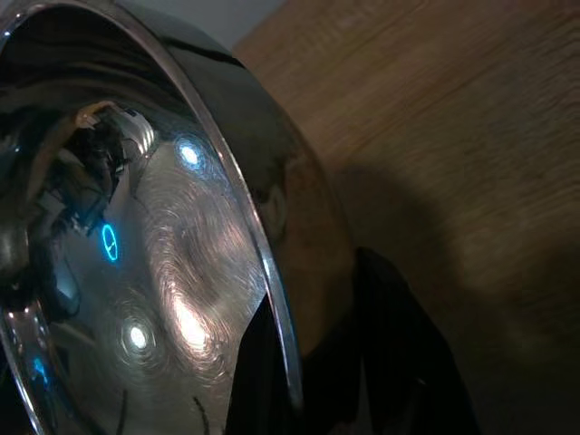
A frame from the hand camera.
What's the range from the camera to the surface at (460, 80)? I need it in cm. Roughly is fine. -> It's roughly 20 centimetres from the lens.
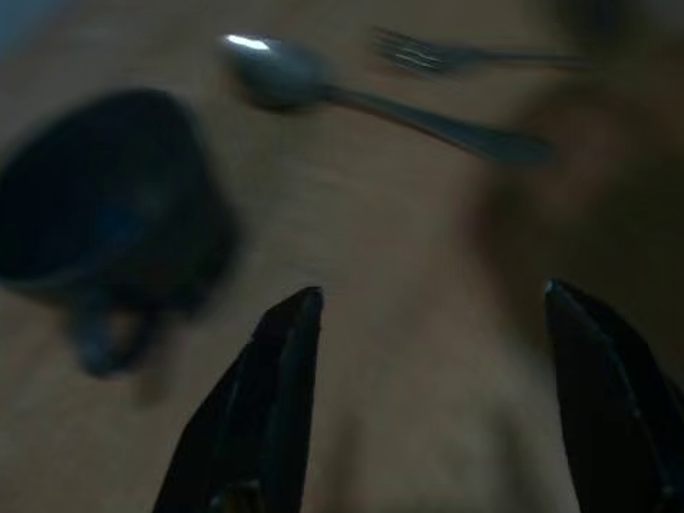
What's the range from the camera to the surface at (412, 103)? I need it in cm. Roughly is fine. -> It's roughly 28 centimetres from the lens.
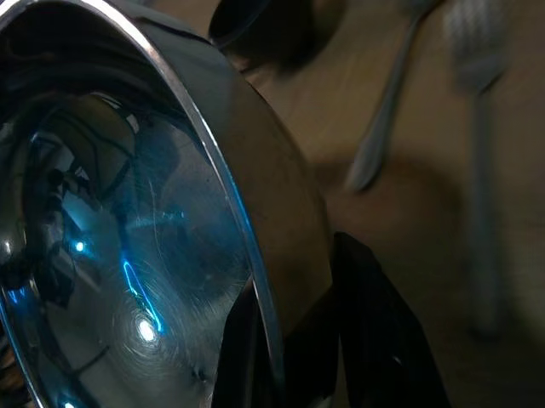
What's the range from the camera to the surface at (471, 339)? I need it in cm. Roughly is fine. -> It's roughly 12 centimetres from the lens.
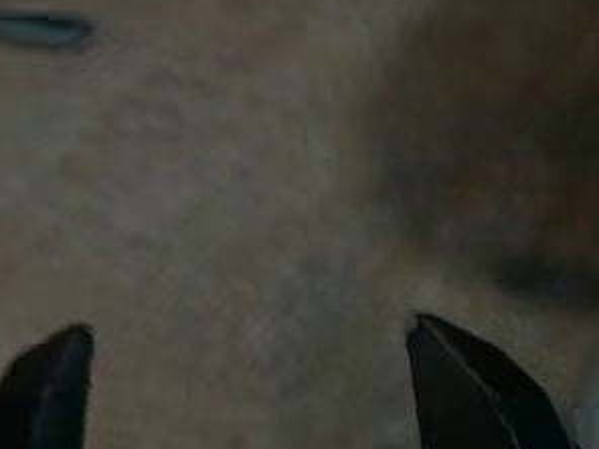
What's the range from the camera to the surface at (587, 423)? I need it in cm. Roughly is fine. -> It's roughly 16 centimetres from the lens.
